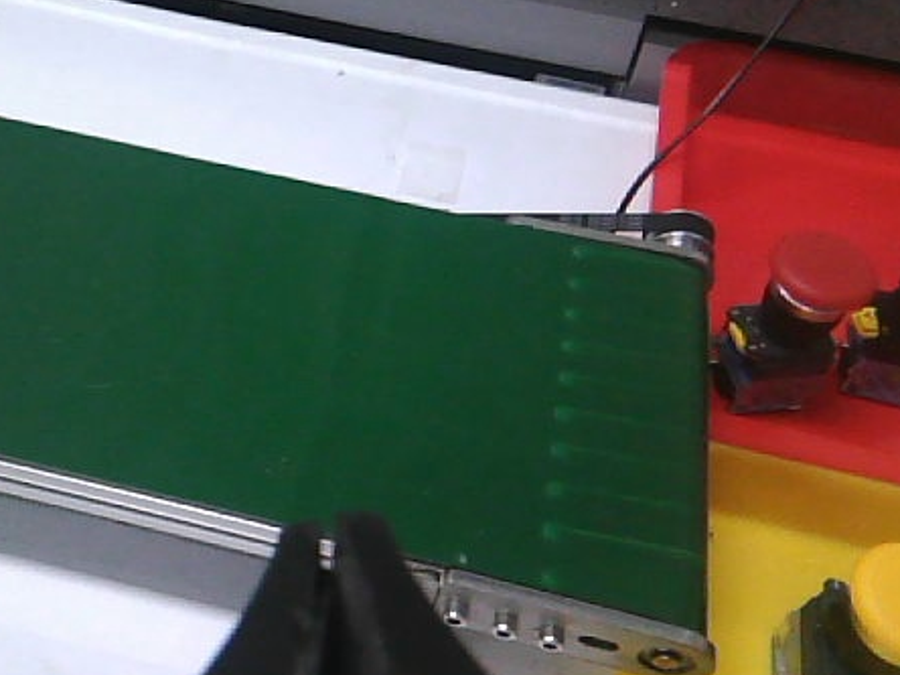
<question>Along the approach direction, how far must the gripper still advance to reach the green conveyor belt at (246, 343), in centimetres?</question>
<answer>22.2 centimetres more.</answer>
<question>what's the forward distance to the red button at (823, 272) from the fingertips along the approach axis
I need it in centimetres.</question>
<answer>I'd say 25.0 centimetres.</answer>
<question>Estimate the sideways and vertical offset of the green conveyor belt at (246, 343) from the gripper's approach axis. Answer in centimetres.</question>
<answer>Aligning the claw with the green conveyor belt at (246, 343) in the end effector's frame takes 3.2 centimetres left and 5.6 centimetres down.</answer>
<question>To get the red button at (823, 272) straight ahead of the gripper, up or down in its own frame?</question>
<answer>To aim directly at the red button at (823, 272), the end effector must shift, in its own frame, down.</answer>
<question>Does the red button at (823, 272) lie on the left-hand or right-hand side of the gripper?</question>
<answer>Going by the photo, right.</answer>
